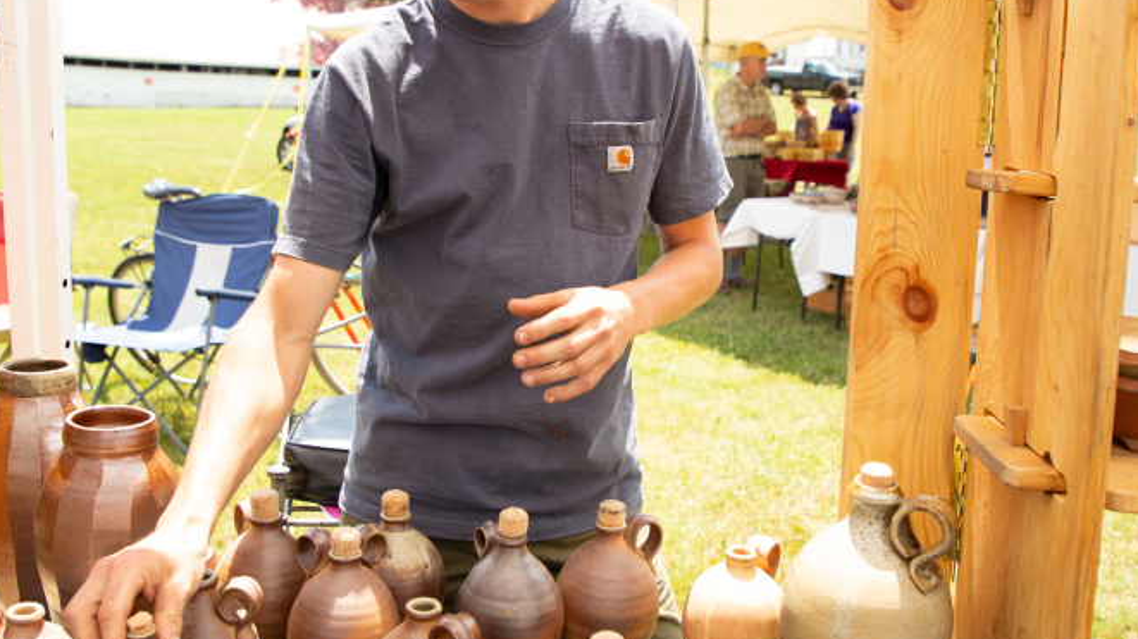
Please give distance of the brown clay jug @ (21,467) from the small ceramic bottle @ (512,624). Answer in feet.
1.9 feet
